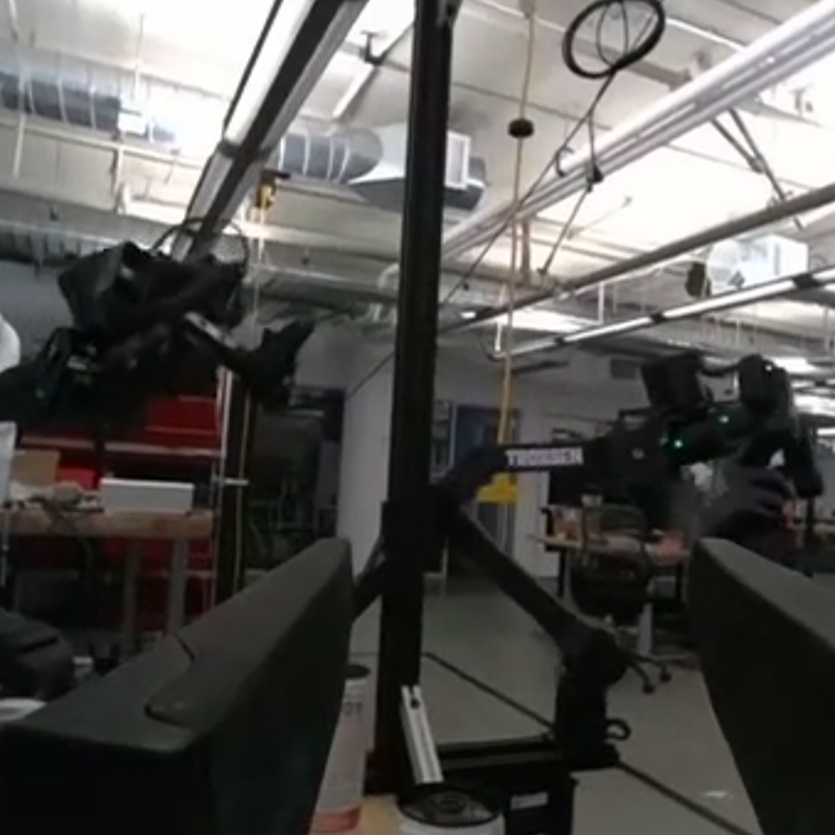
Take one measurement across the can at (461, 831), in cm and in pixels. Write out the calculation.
Real span ≈ 5.0 cm
Edges: (400, 831), (503, 831)
Span in pixels = 503 − 400 = 103 px
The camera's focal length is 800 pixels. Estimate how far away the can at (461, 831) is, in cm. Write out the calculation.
Depth = focal length × real span / span in pixels = 800 × 5.0 / 103 = 38.8 cm
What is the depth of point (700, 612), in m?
0.103
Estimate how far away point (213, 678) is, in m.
0.065
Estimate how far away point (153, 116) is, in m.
3.434
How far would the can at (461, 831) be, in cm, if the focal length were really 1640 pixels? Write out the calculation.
Depth = focal length × real span / span in pixels = 1640 × 5.0 / 103 = 79.6 cm
